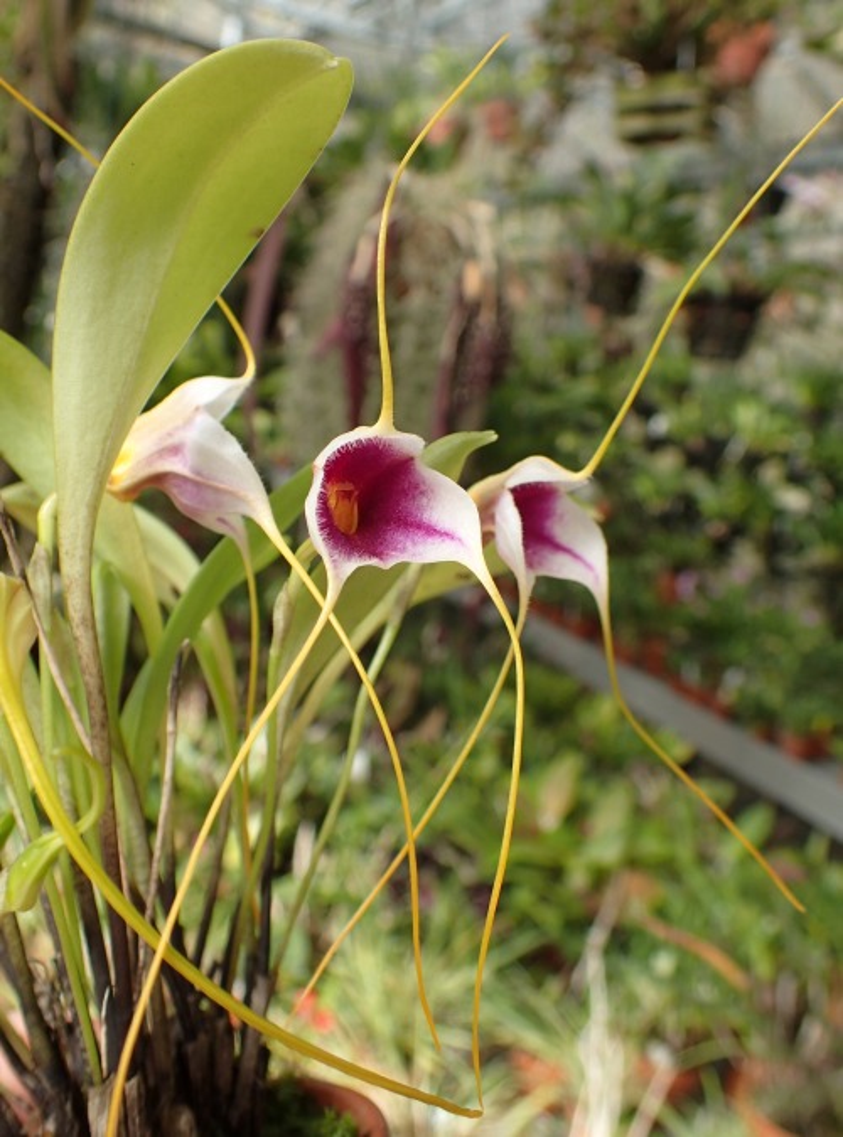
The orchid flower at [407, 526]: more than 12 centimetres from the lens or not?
Yep
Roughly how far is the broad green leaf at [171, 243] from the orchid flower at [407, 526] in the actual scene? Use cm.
4.9 centimetres
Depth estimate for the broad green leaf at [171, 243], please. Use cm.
20.5 centimetres
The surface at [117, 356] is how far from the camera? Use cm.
20.6 centimetres
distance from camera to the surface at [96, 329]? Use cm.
20.5 centimetres
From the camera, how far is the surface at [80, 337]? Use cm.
20.5 centimetres
